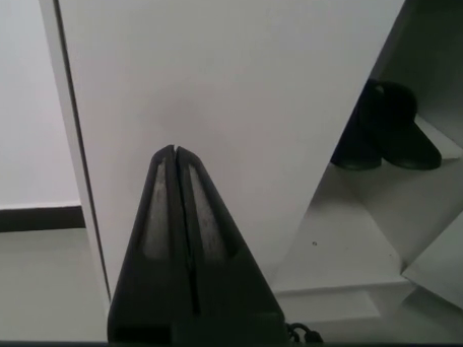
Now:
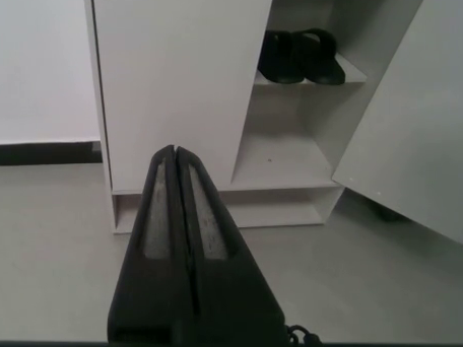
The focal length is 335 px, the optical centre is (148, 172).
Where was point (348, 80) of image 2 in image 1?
[442, 160]
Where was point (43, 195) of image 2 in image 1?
[21, 278]
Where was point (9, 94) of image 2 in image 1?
out of view
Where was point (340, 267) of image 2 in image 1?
out of view
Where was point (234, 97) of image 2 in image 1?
[285, 202]
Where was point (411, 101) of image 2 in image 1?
out of view
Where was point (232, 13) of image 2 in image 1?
[297, 96]
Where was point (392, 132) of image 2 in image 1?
out of view
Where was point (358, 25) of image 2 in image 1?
[452, 77]
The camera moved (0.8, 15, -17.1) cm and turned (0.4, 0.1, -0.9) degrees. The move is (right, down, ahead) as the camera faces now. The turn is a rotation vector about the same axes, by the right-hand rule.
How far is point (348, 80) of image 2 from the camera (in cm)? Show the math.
In image 1: (442, 160)
Lens distortion: small
With the camera's turn undone = (442, 160) rotated by (-0.4, -0.1, 0.9) degrees = (441, 167)
Parallax in x = 441 - 348 = 93 px
Pixels from centre = 441 - 148 = 293 px
Depth = (focal length · move right - pixels from centre · move ahead) / parallax = (335 · 0.8 - 293 · (-17.1)) / 93 = (268 - (-5010.3)) / 93 = 5278.3 / 93 = 56.8 cm
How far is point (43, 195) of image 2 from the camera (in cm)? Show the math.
In image 1: (21, 278)
Lens distortion: small
With the camera's turn undone = (21, 278) rotated by (-0.4, -0.1, 0.9) degrees = (18, 279)
Parallax in y = 279 - 195 = 84 px
Pixels from centre = 279 - 172 = 107 px
Depth = (focal length · move down - pixels from centre · move ahead) / parallax = (335 · 15 - 107 · (-17.1)) / 84 = (5025 - (-1829.7)) / 84 = 6854.7 / 84 = 81.6 cm
